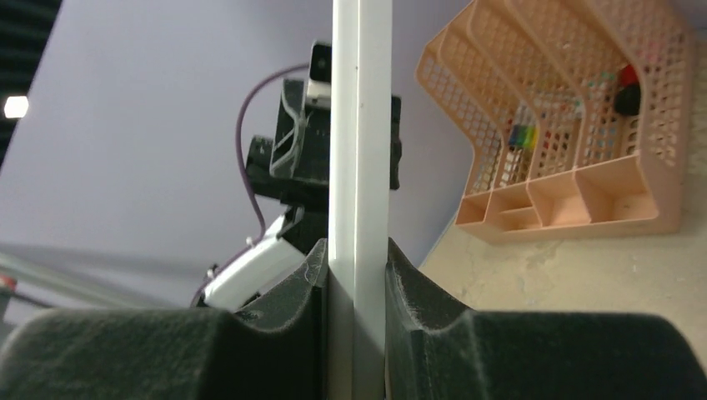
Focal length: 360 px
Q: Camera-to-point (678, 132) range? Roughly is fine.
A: 46 cm.
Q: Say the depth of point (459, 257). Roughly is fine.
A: 79 cm.
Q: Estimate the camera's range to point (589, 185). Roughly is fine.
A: 50 cm.
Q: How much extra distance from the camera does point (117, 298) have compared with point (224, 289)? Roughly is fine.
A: 33 cm.
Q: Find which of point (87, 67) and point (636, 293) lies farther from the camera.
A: Point (87, 67).
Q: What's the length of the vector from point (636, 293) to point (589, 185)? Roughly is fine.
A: 15 cm.
